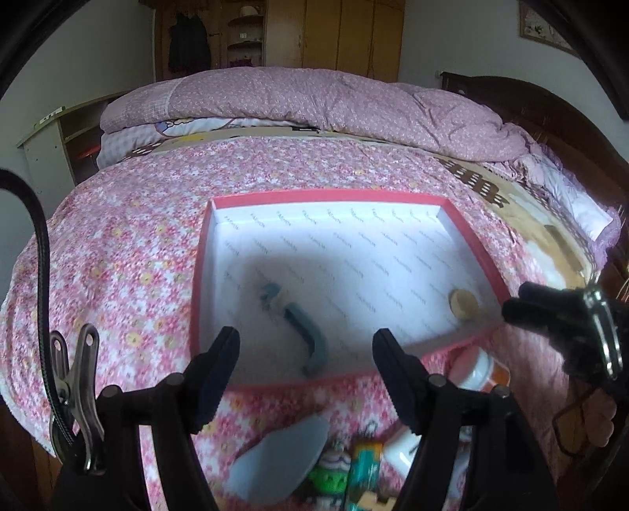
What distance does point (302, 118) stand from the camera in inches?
24.08

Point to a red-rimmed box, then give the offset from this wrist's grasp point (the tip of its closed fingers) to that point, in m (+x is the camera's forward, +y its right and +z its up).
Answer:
(326, 195), offset (0.111, 0.024, 0.111)

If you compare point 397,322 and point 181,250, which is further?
point 181,250

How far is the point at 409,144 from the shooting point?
1.989ft

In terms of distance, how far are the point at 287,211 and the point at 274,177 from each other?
0.106 metres

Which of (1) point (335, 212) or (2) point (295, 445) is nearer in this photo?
(2) point (295, 445)

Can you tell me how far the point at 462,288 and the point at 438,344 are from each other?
0.255 ft

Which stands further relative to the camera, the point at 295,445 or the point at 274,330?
the point at 274,330

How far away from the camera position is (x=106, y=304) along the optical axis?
171 mm

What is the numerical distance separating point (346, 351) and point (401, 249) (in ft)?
0.419

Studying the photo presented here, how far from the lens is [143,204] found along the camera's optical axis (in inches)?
10.43

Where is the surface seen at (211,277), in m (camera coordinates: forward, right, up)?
(0.194, -0.078, -0.007)

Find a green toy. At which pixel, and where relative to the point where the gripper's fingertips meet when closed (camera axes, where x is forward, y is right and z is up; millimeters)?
(334, 472), offset (-22, 19, -91)

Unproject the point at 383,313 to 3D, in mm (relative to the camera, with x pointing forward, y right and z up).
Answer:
(193, 67, -38)

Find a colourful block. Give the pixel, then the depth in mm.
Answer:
(366, 468), 111 mm

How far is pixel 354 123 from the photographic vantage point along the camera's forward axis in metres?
0.604

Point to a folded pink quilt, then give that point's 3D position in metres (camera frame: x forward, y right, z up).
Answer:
(315, 98), at (0.592, 0.033, 0.509)

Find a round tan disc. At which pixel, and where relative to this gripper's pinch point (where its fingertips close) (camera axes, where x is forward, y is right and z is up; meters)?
[464,303], offset (0.063, 0.155, 0.001)

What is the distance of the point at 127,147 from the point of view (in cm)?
54.7

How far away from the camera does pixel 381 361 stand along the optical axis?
9.8 cm

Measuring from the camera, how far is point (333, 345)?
0.173 m

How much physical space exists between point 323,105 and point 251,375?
721mm
